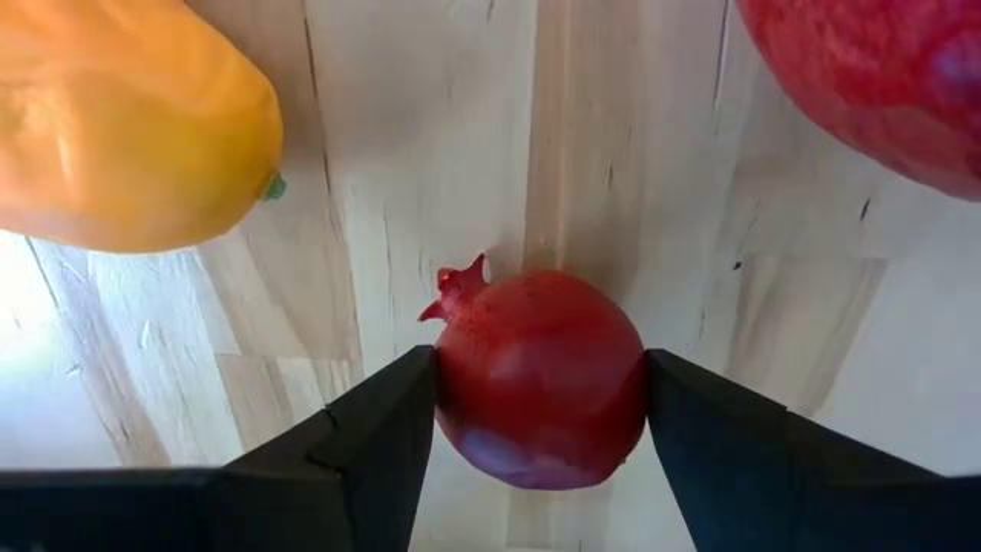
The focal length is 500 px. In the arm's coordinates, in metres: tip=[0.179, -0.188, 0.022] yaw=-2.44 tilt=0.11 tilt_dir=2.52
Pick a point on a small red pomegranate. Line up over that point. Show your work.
Small red pomegranate: pixel (538, 379)
Going straight down, the gripper lands at: (540, 367)
Gap right in the picture ≈ -0.003 m
Gap up in the picture ≈ 0.008 m, ignoring height (the point only appears below the landing spot because of the viewpoint)
Picture right, in the arm's axes = (cos(yaw), sin(yaw)) = (cos(-2.44), sin(-2.44)) = (-0.764, -0.645)
Picture up, in the arm's axes = (-sin(yaw), cos(yaw)) = (0.645, -0.764)
Move = gap right * picture right + gap up * picture up = -0.003 * (-0.764, -0.645) + 0.008 * (0.645, -0.764) = (0.007, -0.004) m
New position = tip + move = (0.179, -0.188) + (0.007, -0.004) = (0.186, -0.192) m
Length of the move = sqrt(0.007^2 + (-0.004)^2) = 0.008 m
Lined up already (within 0.02 m)? 0.008 < 0.02, so yes
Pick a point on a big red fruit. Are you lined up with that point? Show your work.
Big red fruit: pixel (874, 77)
Going straight down, the gripper lands at: (540, 367)
Gap right in the picture ≈ 0.027 m
Gap up in the picture ≈ 0.062 m
Picture right, in the arm's axes = (cos(yaw), sin(yaw)) = (cos(-2.44), sin(-2.44)) = (-0.764, -0.645)
Picture up, in the arm's axes = (-sin(yaw), cos(yaw)) = (0.645, -0.764)
Move = gap right * picture right + gap up * picture up = 0.027 * (-0.764, -0.645) + 0.062 * (0.645, -0.764) = (0.019, -0.065) m
New position = tip + move = (0.179, -0.188) + (0.019, -0.065) = (0.198, -0.253) m
Length of the move = sqrt(0.019^2 + (-0.065)^2) = 0.068 m
Lined up (within 0.02 m)? 0.068 >= 0.02, so no
